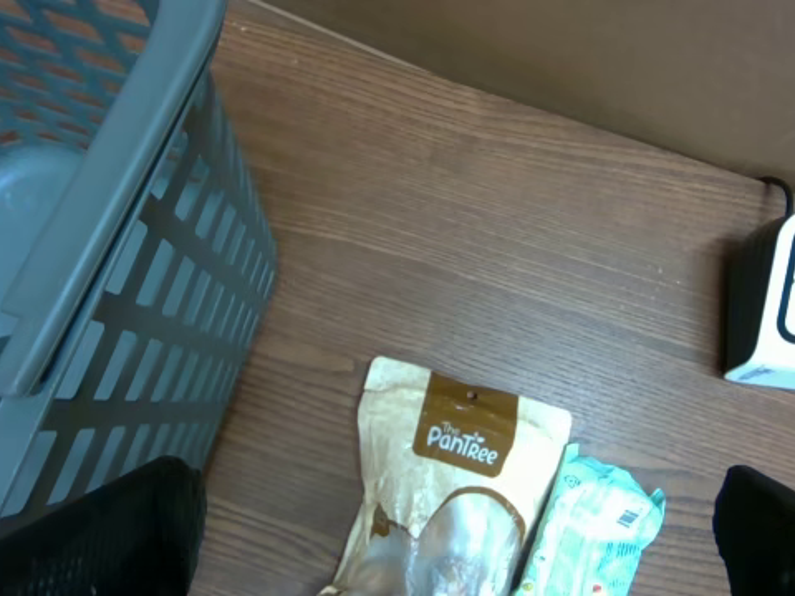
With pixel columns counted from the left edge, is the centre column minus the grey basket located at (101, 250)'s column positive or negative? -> positive
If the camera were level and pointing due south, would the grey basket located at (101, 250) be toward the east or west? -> east
